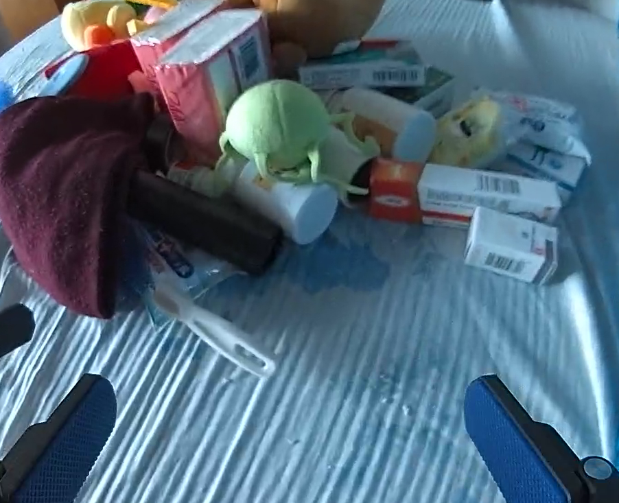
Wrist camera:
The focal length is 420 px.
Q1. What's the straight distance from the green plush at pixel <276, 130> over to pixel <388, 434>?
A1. 19cm

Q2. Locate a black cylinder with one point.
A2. <204, 215>

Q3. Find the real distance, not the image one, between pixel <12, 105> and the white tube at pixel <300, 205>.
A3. 32cm

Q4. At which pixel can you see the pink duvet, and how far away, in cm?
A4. Not in frame

